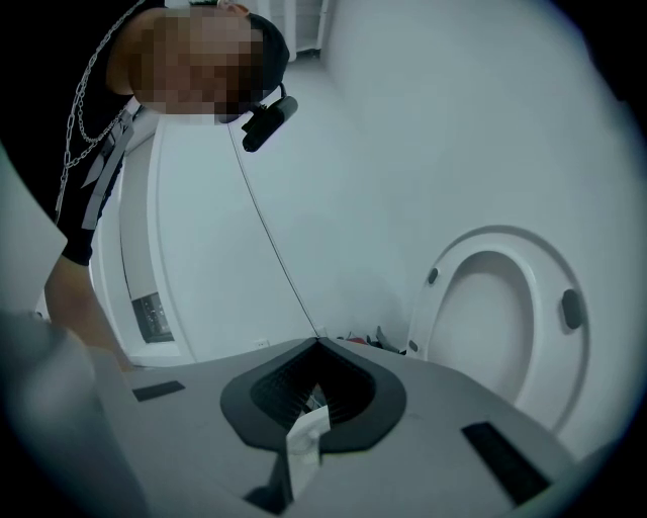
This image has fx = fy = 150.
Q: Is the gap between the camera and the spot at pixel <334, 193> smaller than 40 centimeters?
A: No
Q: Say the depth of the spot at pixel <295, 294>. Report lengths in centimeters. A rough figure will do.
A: Roughly 79 centimeters.
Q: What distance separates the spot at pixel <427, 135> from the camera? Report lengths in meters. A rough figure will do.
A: Roughly 0.42 meters.
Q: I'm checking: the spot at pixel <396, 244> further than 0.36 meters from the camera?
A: Yes
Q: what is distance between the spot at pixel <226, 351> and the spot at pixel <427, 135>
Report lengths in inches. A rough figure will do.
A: I'd say 58 inches.
